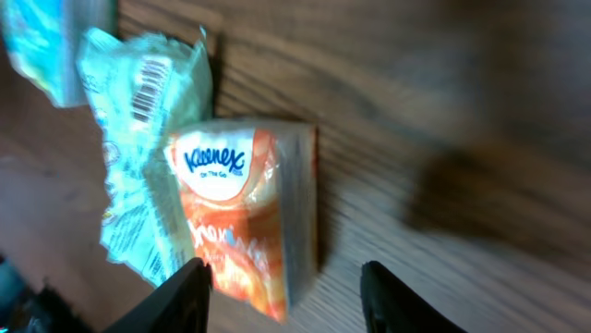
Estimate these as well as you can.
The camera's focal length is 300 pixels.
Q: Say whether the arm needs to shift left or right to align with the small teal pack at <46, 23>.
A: Left.
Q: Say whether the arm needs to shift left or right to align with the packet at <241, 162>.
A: Left.
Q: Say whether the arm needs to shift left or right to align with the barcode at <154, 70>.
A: Left.
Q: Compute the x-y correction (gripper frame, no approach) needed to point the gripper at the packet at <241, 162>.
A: Left by 2cm, up by 3cm.
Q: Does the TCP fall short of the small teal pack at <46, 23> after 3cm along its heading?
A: Yes.
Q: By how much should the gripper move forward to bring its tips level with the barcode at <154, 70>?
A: 5cm.
